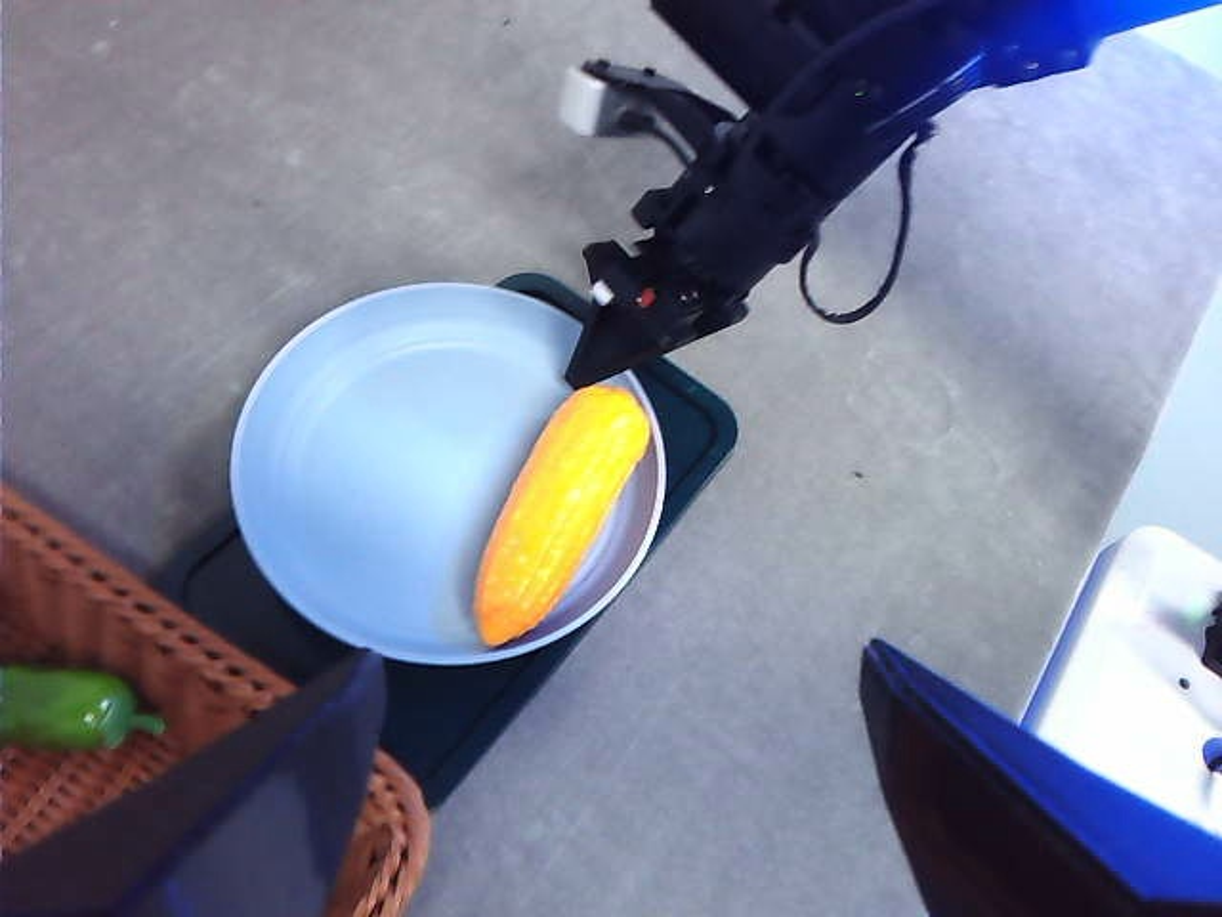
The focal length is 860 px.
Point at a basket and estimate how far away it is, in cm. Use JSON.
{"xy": [73, 610], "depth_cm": 34.8}
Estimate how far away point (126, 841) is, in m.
0.076
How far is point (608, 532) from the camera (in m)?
0.436
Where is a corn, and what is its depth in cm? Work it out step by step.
Pixel: (592, 444)
Edge pixels: (483, 636), (622, 390)
Size in pixels = √((622 − 483)² + (636 − 390)²) = 283 px
Physical size ≈ 14.0 cm
Depth = focal length × physical size / size in pixels = 860 × 14.0 / 283 = 42.5 cm
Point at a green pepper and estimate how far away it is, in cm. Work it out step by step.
Pixel: (52, 707)
Edge pixels: (82, 671), (82, 747)
Size in pixels = 747 − 671 = 76 px
Physical size ≈ 2.8 cm
Depth = focal length × physical size / size in pixels = 860 × 2.8 / 76 = 31.7 cm
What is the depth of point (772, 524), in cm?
46.0
